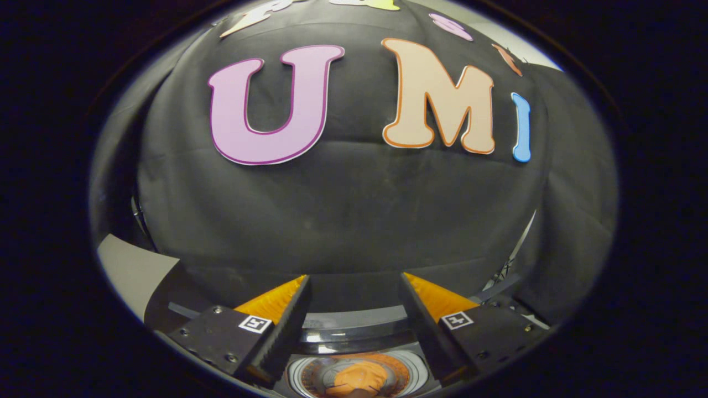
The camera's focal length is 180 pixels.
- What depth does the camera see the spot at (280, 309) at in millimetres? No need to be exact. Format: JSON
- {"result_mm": 87}
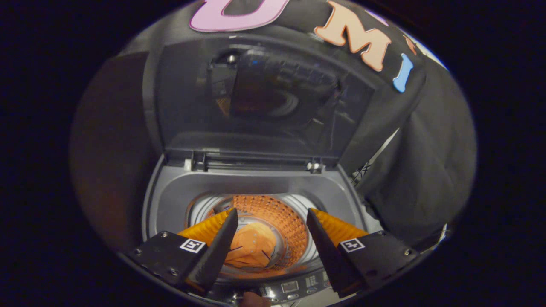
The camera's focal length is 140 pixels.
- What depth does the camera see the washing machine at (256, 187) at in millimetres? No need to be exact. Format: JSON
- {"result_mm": 255}
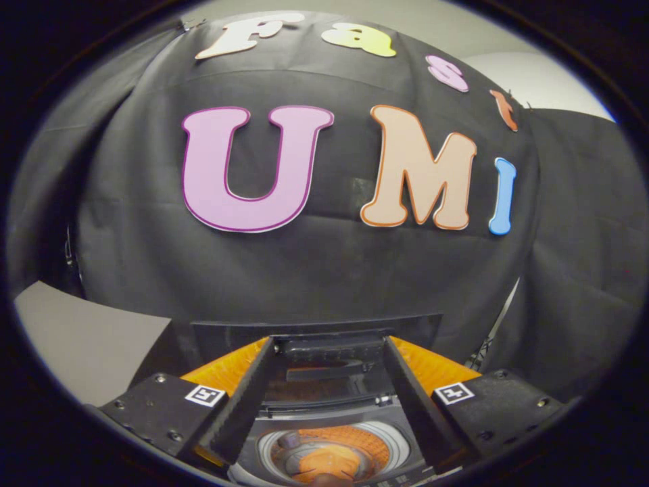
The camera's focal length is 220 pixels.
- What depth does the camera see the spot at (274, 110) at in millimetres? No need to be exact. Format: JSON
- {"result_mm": 372}
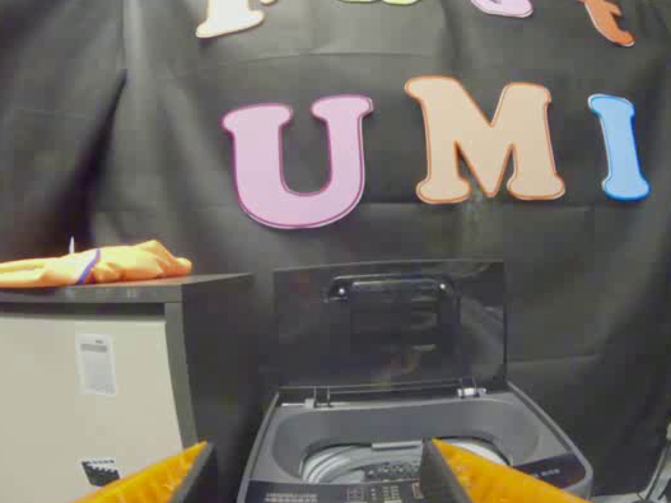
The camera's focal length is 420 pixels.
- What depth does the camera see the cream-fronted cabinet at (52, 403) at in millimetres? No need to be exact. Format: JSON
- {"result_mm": 325}
